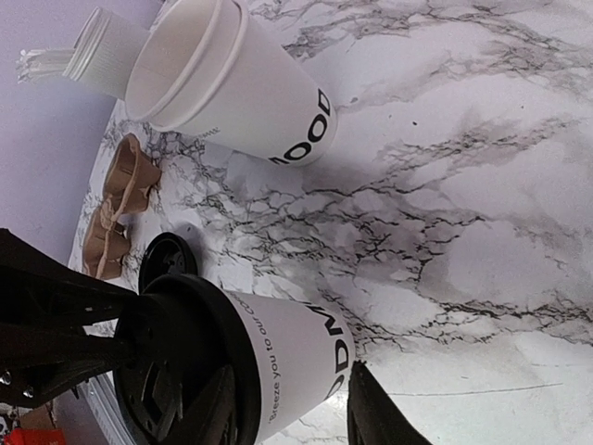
The approach-axis offset between the TCP and the black lid at x=168, y=255 is 20.7 cm.
The TCP must translate sideways to align with the black lid at x=168, y=255, by 12.6 cm left.
